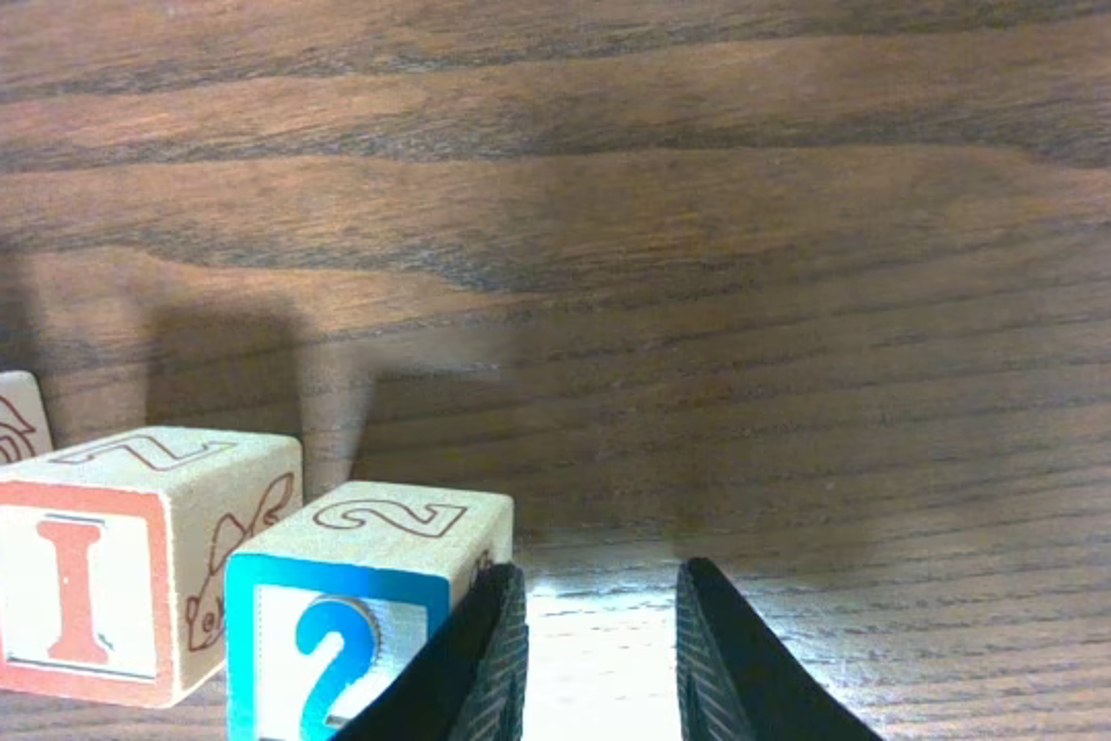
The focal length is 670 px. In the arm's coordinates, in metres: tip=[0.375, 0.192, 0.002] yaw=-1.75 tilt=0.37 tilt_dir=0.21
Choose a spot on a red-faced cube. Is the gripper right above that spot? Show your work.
Red-faced cube: pixel (112, 521)
Going straight down, the gripper lands at: (603, 576)
Error right in the picture ≈ -0.059 m
Error up in the picture ≈ 0.016 m
Picture right, in the arm's axes = (cos(yaw), sin(yaw)) = (cos(-1.75), sin(-1.75)) = (-0.178, -0.984)
Picture up, in the arm's axes = (-sin(yaw), cos(yaw)) = (0.984, -0.178)
Move = error right × picture right + error up × picture up = -0.059 × (-0.178, -0.984) + 0.016 × (0.984, -0.178) = (0.026, 0.055) m
Goal = tip + move = (0.375, 0.192) + (0.026, 0.055) = (0.401, 0.247) m
Length of the move = √(0.026² + 0.055²) = 0.061 m
Lined up (within 0.02 m)? 0.061 ≥ 0.02, so no
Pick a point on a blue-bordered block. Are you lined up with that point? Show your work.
Blue-bordered block: pixel (348, 579)
Going straight down, the gripper lands at: (603, 576)
Error right in the picture ≈ -0.026 m
Error up in the picture ≈ 0.011 m
Picture right, in the arm's axes = (cos(yaw), sin(yaw)) = (cos(-1.75), sin(-1.75)) = (-0.178, -0.984)
Picture up, in the arm's axes = (-sin(yaw), cos(yaw)) = (0.984, -0.178)
Move = error right × picture right + error up × picture up = -0.026 × (-0.178, -0.984) + 0.011 × (0.984, -0.178) = (0.015, 0.024) m
Goal = tip + move = (0.375, 0.192) + (0.015, 0.024) = (0.390, 0.216) m
Length of the move = √(0.015² + 0.024²) = 0.028 m
Lined up (within 0.02 m)? 0.028 ≥ 0.02, so no
